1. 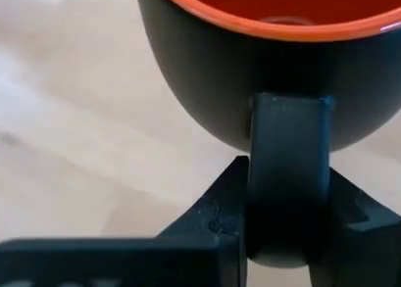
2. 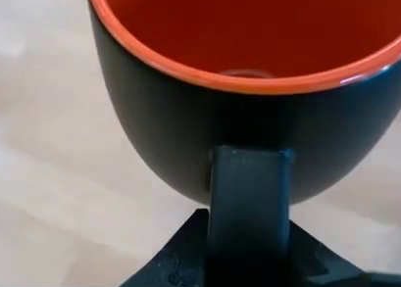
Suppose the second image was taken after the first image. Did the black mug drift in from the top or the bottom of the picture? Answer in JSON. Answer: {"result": "the top"}
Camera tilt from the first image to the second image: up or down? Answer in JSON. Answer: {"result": "up"}
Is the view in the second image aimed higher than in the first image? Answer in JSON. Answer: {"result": "yes"}
